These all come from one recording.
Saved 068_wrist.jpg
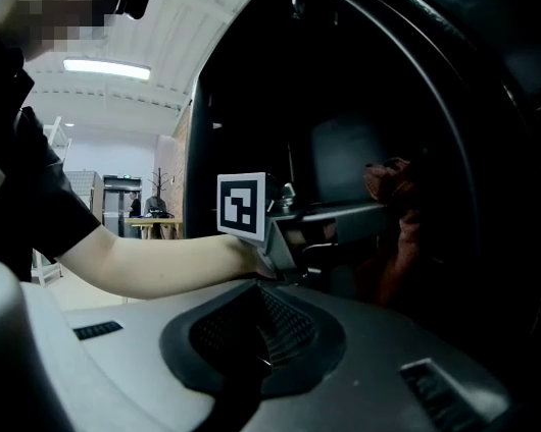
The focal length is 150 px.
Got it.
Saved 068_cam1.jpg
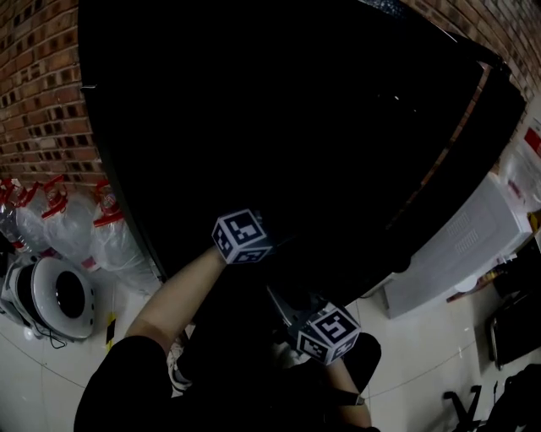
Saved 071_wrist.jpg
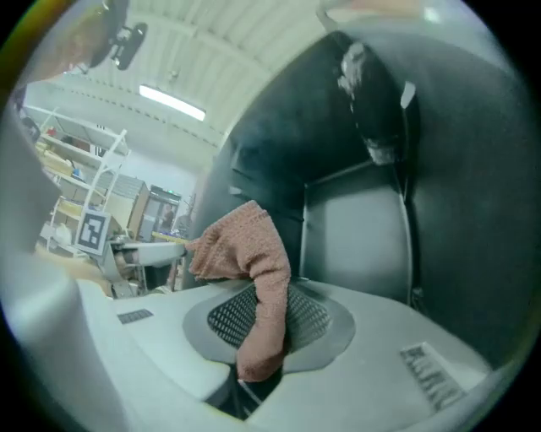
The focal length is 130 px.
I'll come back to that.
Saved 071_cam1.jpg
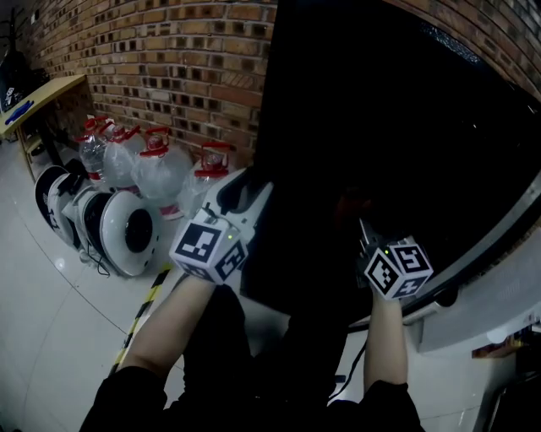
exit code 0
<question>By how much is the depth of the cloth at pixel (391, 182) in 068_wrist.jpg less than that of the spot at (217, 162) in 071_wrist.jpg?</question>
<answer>15.6 cm.</answer>
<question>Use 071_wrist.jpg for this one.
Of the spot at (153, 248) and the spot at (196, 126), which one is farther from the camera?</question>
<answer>The spot at (196, 126).</answer>
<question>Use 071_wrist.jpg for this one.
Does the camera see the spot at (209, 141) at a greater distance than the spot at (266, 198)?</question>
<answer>Yes.</answer>
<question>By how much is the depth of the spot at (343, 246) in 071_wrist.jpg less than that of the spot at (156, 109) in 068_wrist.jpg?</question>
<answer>160.5 cm.</answer>
